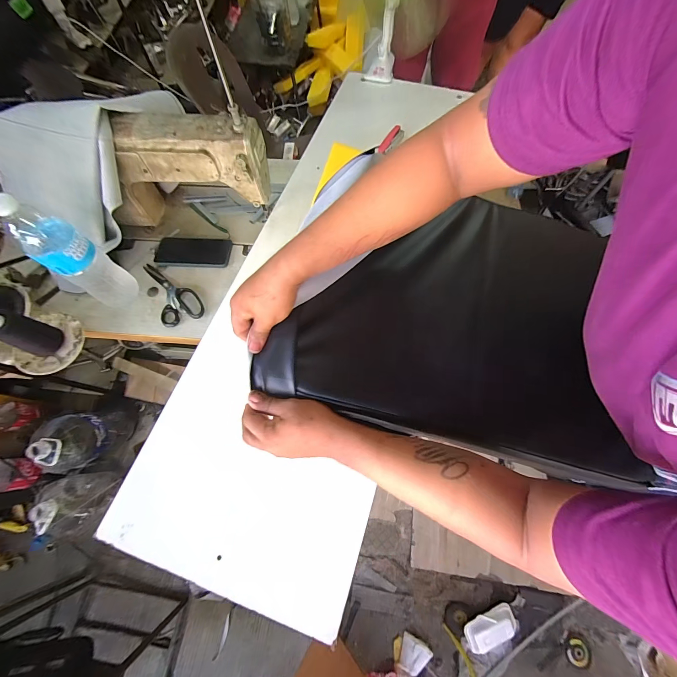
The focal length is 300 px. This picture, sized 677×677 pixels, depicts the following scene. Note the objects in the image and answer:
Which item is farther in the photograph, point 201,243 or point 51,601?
point 51,601

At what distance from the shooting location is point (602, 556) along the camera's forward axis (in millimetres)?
243

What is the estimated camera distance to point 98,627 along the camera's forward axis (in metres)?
1.105

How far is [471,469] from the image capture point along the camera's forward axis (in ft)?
1.160

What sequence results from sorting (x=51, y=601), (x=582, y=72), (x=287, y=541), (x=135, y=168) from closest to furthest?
(x=582, y=72) → (x=287, y=541) → (x=135, y=168) → (x=51, y=601)

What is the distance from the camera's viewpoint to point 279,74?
186.5cm

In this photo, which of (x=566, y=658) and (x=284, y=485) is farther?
(x=566, y=658)

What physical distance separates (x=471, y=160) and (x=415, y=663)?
1549 mm

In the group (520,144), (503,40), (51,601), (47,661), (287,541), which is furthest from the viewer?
(503,40)

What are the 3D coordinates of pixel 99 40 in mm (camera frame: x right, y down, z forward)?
(-781, -975, 976)

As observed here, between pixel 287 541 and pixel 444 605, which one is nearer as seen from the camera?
pixel 287 541

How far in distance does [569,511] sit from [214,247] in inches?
29.19

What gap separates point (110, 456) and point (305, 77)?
220.7 cm

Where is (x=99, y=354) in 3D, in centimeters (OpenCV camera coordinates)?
(-98.0, 6.7, 122.5)

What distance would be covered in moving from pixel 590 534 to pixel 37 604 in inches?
60.95

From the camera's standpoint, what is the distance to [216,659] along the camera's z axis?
107.1 cm

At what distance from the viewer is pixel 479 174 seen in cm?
32.4

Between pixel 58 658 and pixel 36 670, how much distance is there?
0.115ft

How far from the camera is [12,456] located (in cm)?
103.9

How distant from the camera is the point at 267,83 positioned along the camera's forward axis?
1.848m

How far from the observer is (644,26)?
0.559 feet

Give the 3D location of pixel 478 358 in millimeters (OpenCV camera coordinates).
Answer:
(217, 32, 465)

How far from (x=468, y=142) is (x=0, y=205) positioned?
0.616 m
